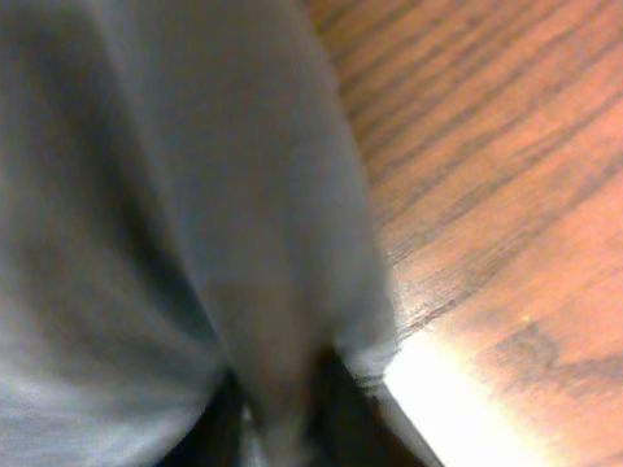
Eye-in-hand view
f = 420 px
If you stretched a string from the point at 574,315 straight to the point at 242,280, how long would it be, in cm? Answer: 8.2 cm
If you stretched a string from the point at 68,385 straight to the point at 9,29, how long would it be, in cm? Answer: 7.2 cm
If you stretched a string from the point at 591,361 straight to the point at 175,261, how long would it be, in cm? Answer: 10.6 cm
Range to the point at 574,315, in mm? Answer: 107 mm
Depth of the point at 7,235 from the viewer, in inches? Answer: 3.1 in
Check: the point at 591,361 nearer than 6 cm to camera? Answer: no
